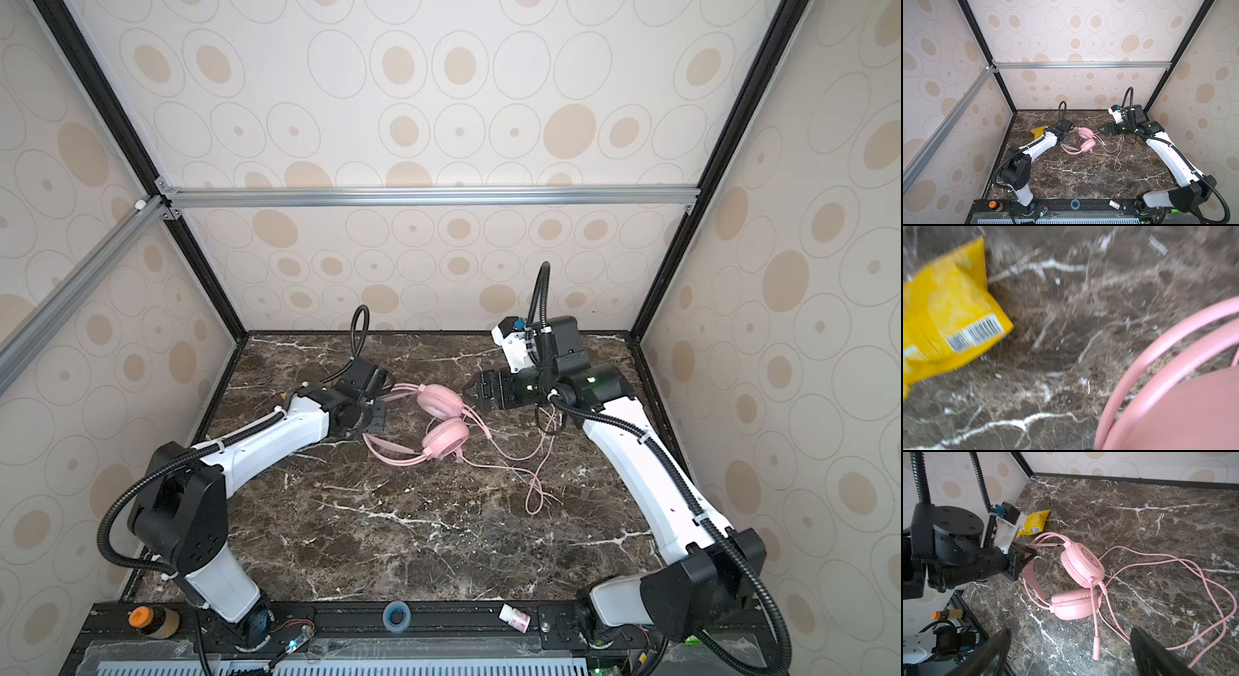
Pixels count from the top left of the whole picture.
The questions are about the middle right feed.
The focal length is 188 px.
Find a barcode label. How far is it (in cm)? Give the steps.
Pixel: (982, 330)
Endpoints: (950, 347), (999, 322)
Span in pixels = √((999 − 950)² + (347 − 322)²) = 55 px
Real span ≈ 4.7 cm
Distance = focal length × real span ÷ span in pixels = 188 × 4.7 ÷ 55 = 16.1 cm
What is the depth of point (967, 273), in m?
0.180
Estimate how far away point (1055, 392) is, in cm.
20.5
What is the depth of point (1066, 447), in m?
0.198
